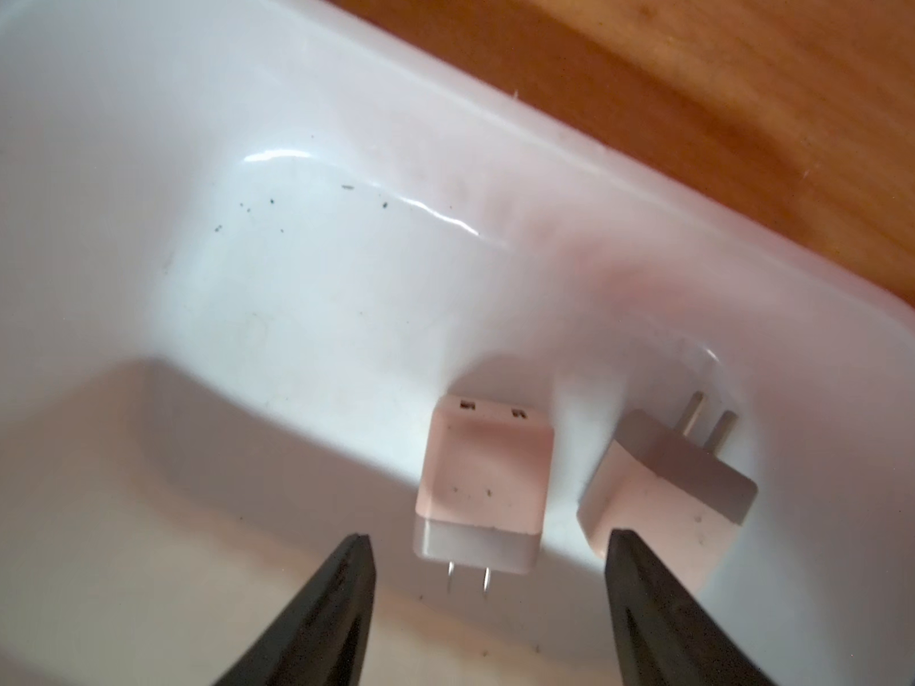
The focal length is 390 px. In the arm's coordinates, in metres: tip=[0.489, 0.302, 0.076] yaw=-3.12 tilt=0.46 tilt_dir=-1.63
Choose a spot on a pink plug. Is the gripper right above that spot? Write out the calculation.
Pink plug: pixel (482, 493)
Spot straight below the gripper: (488, 507)
Gap right in the image ≈ -0.002 m
Gap up in the image ≈ 0.004 m
Image right, in the arm's axes = (cos(yaw), sin(yaw)) = (cos(-3.12), sin(-3.12)) = (-1.000, -0.022)
Image up, in the arm's axes = (-sin(yaw), cos(yaw)) = (0.022, -1.000)
Move = gap right · image right + gap up · image up = -0.002 · (-1.000, -0.022) + 0.004 · (0.022, -1.000) = (0.002, -0.004) m
Goal = tip + move = (0.489, 0.302) + (0.002, -0.004) = (0.491, 0.298) m
Distance to move = √(0.002² + (-0.004)²) = 0.004 m
Lined up (within 0.02 m)? 0.004 < 0.02, so yes
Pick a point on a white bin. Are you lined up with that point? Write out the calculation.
White bin: pixel (250, 178)
Spot straight below the gripper: (488, 507)
Gap right in the image ≈ -0.085 m
Gap up in the image ≈ 0.102 m
Image right, in the arm's axes = (cos(yaw), sin(yaw)) = (cos(-3.12), sin(-3.12)) = (-1.000, -0.022)
Image up, in the arm's axes = (-sin(yaw), cos(yaw)) = (0.022, -1.000)
Move = gap right · image right + gap up · image up = -0.085 · (-1.000, -0.022) + 0.102 · (0.022, -1.000) = (0.087, -0.100) m
Goal = tip + move = (0.489, 0.302) + (0.087, -0.100) = (0.576, 0.202) m
Distance to move = √(0.087² + (-0.100)²) = 0.133 m
Lined up (within 0.02 m)? 0.133 ≥ 0.02, so no
